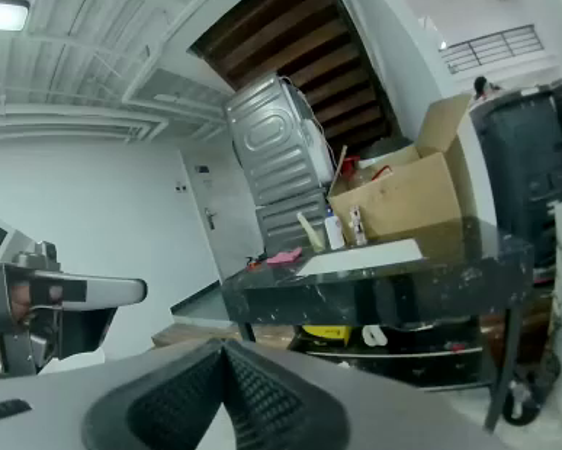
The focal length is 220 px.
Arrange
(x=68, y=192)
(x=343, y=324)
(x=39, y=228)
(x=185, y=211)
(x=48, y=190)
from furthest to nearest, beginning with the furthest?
(x=185, y=211)
(x=68, y=192)
(x=48, y=190)
(x=39, y=228)
(x=343, y=324)

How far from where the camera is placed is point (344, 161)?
1344 mm

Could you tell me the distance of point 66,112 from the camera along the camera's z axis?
3.798ft

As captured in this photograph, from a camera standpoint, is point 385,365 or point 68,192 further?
point 68,192

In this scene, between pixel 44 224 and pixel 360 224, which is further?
pixel 44 224

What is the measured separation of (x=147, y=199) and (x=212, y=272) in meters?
1.338

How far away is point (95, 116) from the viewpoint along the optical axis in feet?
4.826

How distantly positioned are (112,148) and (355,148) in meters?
2.983

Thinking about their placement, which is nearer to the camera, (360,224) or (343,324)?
(343,324)

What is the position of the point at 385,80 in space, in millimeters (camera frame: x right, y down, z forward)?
(1196, -1523, 2136)

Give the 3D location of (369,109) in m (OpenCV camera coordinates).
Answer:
(1.085, -1.329, 2.449)

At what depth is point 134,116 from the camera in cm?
179.9

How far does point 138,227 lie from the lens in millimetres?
2050

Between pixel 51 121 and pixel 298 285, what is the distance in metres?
2.311

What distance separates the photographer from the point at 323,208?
1.359 meters

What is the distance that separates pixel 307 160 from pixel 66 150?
2.294 metres

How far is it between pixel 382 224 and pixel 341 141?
2174 millimetres

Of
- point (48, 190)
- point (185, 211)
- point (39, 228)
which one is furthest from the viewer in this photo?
point (185, 211)

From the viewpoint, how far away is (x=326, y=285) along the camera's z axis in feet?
2.123

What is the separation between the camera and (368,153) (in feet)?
5.787

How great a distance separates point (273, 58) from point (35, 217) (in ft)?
8.697

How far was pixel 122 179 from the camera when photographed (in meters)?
1.987

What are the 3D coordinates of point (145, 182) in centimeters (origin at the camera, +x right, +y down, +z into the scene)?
(-159.6, -54.3, 226.3)
